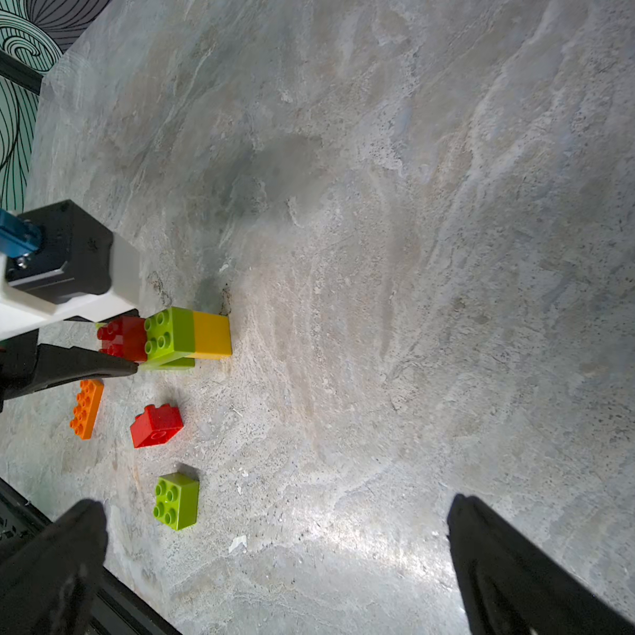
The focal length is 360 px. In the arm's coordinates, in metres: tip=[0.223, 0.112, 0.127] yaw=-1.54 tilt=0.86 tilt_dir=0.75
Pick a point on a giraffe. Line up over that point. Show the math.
Giraffe: at (187, 335)
Spot straight below the gripper: (414, 443)
Error right in the picture: about -0.147 m
Error up in the picture: about 0.060 m
Picture right, in the arm's axes = (cos(yaw), sin(yaw)) = (cos(-1.54), sin(-1.54)) = (0.031, -1.000)
Picture up, in the arm's axes = (-sin(yaw), cos(yaw)) = (1.000, 0.031)
Move = error right * picture right + error up * picture up = -0.147 * (0.031, -1.000) + 0.060 * (1.000, 0.031) = (0.055, 0.149) m
New position = tip + move = (0.223, 0.112) + (0.055, 0.149) = (0.278, 0.261) m
Length of the move = sqrt(0.055^2 + 0.149^2) = 0.159 m
Lined up before the move (within 0.02 m)? 0.159 >= 0.02, so no
